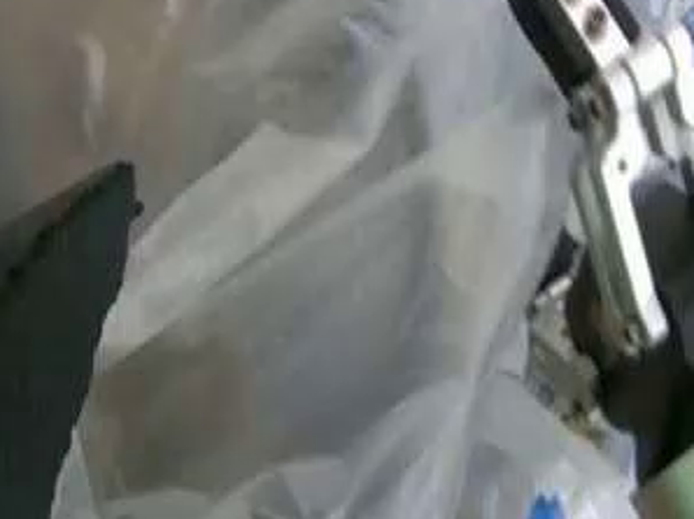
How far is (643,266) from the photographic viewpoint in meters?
0.19

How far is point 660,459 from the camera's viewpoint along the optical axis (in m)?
0.22

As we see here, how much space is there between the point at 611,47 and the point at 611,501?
398 mm

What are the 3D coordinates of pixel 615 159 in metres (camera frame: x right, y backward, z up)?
(0.068, -0.186, 0.019)

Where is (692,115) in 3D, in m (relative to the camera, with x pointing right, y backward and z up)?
(0.087, -0.186, 0.027)

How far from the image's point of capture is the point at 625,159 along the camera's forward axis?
186mm

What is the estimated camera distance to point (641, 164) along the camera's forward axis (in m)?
0.19

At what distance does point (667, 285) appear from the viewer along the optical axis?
194mm

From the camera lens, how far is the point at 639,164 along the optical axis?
186 mm

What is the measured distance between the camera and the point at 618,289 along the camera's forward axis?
7.64 inches

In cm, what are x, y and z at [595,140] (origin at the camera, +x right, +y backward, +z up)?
(6.4, -19.0, 2.3)

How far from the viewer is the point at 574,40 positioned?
0.19m

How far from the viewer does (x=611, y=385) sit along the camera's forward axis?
0.21 meters
